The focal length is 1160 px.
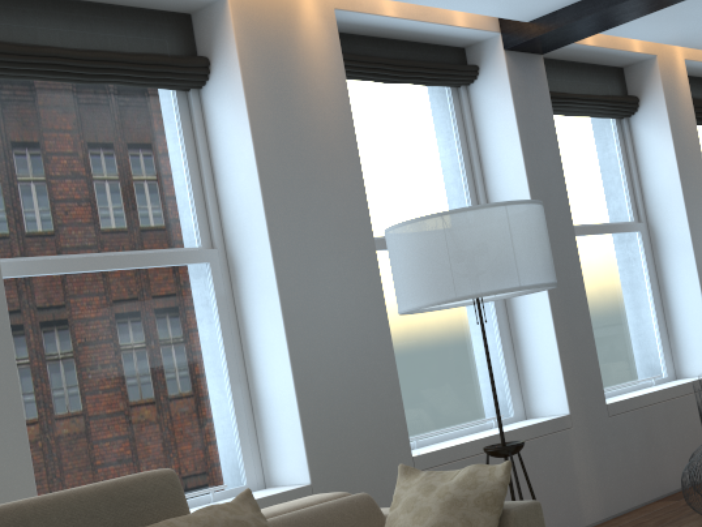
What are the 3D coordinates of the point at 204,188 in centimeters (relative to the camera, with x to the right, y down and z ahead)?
(-71, -36, 565)

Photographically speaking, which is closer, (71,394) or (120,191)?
(71,394)

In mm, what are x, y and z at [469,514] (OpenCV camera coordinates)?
(412, 876, 3993)

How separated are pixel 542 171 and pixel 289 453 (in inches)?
103

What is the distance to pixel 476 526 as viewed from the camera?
3963 mm

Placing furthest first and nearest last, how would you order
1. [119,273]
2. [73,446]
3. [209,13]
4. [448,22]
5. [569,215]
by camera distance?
[569,215]
[448,22]
[209,13]
[119,273]
[73,446]

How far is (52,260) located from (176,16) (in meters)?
1.42

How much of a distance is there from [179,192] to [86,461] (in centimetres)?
137

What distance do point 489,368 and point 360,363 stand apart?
3.01ft

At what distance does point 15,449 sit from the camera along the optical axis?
435 cm

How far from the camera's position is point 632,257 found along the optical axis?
8187 mm

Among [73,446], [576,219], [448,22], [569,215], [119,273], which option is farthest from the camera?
[576,219]

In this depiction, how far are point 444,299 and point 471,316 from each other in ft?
7.23

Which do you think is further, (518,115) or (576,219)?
(576,219)

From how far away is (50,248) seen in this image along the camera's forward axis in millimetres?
5033

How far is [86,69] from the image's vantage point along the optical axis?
517 cm

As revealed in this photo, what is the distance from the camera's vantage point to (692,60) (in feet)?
28.3

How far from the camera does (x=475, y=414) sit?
22.0ft

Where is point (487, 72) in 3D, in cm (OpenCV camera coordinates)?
(83, -117, 707)

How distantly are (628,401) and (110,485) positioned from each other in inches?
169

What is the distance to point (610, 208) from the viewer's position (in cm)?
817

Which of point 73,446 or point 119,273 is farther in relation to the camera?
point 119,273

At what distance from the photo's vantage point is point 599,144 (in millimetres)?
8220
